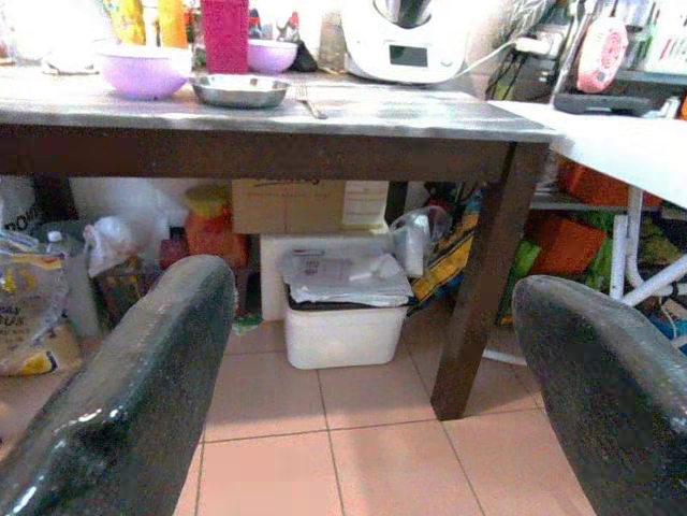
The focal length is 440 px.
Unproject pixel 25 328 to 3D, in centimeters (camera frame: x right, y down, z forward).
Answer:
(-76.7, 17.0, 102.5)

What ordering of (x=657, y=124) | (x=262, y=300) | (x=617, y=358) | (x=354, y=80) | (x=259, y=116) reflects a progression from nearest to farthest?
(x=617, y=358) < (x=259, y=116) < (x=657, y=124) < (x=354, y=80) < (x=262, y=300)

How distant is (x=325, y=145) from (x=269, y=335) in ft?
2.544

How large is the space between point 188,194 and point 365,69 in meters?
0.580

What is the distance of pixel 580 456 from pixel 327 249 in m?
1.138

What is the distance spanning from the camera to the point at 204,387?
82 mm

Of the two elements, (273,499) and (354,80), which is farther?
(354,80)

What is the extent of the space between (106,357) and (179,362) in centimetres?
1.1

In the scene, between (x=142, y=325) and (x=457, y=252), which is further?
(x=457, y=252)

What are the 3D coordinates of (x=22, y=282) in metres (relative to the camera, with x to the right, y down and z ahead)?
(-0.733, 0.057, 0.970)

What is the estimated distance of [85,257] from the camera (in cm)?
110.6

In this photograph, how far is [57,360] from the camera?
1080mm

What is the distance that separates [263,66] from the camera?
1.000 metres

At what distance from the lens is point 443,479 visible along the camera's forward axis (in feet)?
3.053

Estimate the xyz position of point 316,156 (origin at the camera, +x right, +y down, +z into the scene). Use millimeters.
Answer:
(-48, -151, 658)

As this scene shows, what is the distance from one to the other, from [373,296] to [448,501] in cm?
46.4

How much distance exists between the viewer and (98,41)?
1.044 m

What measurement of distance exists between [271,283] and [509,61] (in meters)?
0.905

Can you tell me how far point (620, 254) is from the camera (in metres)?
0.895

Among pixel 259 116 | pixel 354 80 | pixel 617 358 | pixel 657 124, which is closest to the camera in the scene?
pixel 617 358

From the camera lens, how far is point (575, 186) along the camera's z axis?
3.940 ft

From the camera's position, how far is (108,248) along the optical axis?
1.135 metres

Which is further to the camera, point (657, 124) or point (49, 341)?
point (49, 341)
